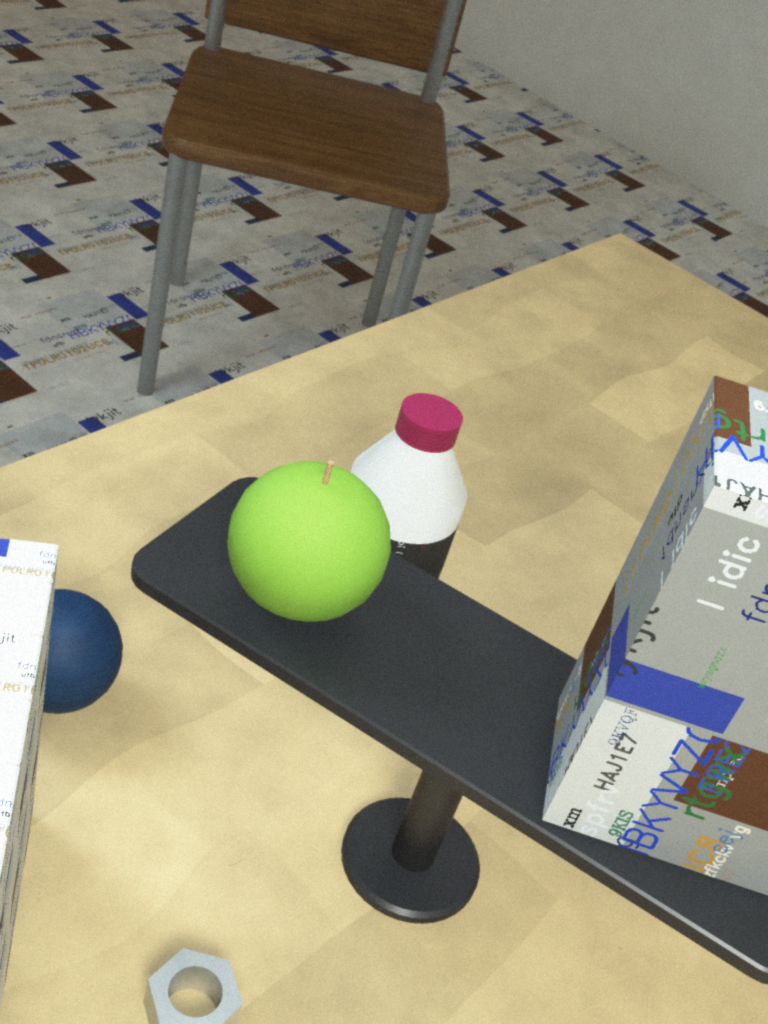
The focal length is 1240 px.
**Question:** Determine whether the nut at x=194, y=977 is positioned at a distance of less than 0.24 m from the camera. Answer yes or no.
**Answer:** No

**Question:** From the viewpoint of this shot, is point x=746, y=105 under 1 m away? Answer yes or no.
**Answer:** No

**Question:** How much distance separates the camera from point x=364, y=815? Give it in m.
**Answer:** 0.56 m

